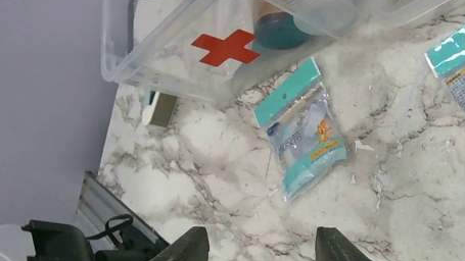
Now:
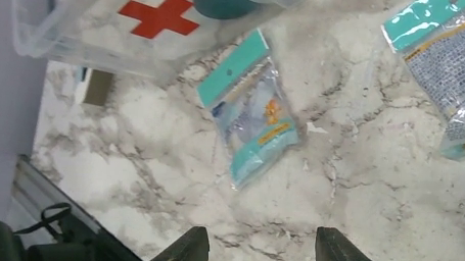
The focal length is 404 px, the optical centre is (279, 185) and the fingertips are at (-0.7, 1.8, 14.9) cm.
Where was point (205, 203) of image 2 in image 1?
[258, 214]
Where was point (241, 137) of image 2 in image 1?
[294, 153]
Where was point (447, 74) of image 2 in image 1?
out of view
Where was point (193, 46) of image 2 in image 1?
[252, 73]
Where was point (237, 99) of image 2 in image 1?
[291, 119]
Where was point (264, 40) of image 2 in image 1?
[316, 67]
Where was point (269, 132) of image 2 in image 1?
[320, 148]
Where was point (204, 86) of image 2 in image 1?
[261, 108]
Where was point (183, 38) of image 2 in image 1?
[244, 66]
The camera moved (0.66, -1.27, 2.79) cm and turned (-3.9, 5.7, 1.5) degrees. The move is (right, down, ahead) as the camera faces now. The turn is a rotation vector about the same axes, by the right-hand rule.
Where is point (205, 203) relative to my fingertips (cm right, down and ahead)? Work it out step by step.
Match in image 1: (258, 214)
Lens distortion: small
With the camera's turn undone = (258, 214) rotated by (3.9, -5.7, -1.5) degrees = (218, 188)
Disparity in y = 188 - 203 = -15 px
Pixels from centre = 188 - 185 = 3 px
Depth = (focal length · move down - pixels from centre · move ahead) / disparity = (404 · (-1.27) - 3 · 2.79) / (-15) = (-513.08 - 8.37) / (-15) = -521.45 / (-15) = 34.8 cm
Right of the camera = (x - centre x) · depth / focal length = (205 - 279) · 34.8 / 404 = -6.4 cm
Down from the camera = (y - centre y) · depth / focal length = (203 - 185) · 34.8 / 404 = 1.6 cm
Offset = (right, down, depth) - fingertips = (-6.4, 1.6, 34.8) - (-0.7, 1.8, 14.9) = (-5.7, -0.2, 19.9) cm
If I closed now, would that point be between the fingertips? no
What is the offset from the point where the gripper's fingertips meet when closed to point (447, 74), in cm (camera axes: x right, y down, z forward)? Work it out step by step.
Match in image 1: out of view, so can't triangulate
Estimated depth ≈ 19.8 cm
Right of the camera = (x - centre x) · depth / focal length = (447 - 279) · 19.8 / 404 = 8.2 cm
Down from the camera = (y - centre y) · depth / focal length = (74 - 185) · 19.8 / 404 = -5.4 cm
Offset = (right, down, depth) - fingertips = (8.2, -5.4, 19.8) - (-0.7, 1.8, 14.9) = (8.9, -7.2, 4.9) cm
If I closed now, would that point be between the fingertips? no
